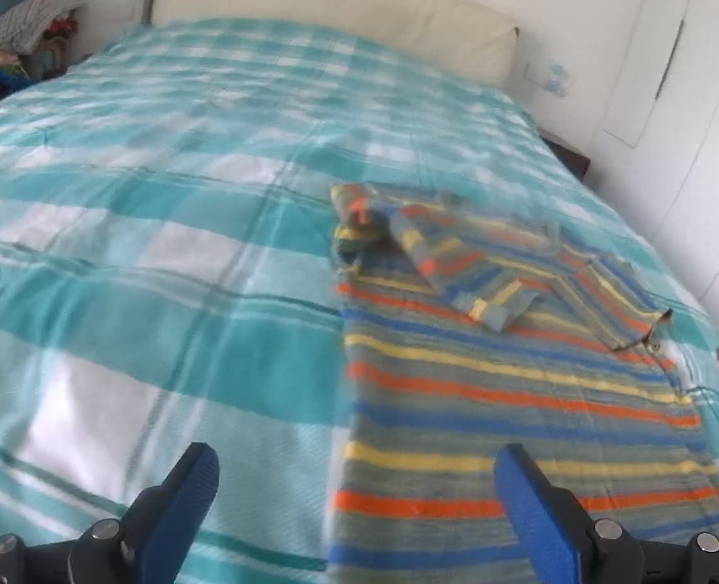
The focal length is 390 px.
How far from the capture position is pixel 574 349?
304 mm

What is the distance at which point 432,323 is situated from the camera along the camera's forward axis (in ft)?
0.944

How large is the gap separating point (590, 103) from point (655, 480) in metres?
2.103

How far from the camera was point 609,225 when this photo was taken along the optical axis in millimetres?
617

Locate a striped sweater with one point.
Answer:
[493,448]

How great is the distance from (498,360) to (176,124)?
1.882 feet

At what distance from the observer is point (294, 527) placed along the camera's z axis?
152 mm

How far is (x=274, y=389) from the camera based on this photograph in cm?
21.4

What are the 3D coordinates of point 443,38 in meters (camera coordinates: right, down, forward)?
(0.353, -1.093, 1.393)

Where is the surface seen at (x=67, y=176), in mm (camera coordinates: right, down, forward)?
(-343, -151, 357)

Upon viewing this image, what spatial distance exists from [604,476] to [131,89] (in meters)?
1.177

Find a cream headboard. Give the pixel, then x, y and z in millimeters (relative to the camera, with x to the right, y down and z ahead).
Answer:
(334, 4), at (-95, -1205, 1303)

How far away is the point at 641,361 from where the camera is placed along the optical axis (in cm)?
31.9

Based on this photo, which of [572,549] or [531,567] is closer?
[572,549]

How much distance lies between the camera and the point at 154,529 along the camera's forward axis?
0.200ft

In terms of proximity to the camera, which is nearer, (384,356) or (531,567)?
(531,567)

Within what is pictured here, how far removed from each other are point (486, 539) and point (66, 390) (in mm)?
242

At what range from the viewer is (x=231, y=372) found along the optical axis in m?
0.216

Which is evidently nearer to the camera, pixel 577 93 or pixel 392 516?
pixel 392 516
